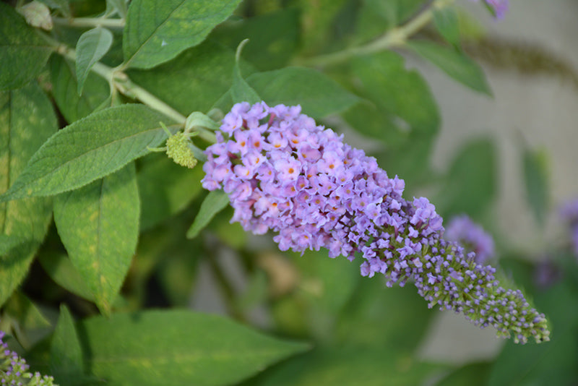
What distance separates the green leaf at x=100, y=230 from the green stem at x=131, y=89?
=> 5.1cm
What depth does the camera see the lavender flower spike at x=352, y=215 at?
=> 25.5cm
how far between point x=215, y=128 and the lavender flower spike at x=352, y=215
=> 5.3cm
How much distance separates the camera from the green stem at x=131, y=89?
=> 28.4cm
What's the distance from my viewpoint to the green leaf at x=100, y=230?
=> 28.2cm
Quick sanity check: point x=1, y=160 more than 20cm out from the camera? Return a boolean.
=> true
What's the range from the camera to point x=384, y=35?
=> 40.4cm
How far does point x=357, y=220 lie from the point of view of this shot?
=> 25.1cm
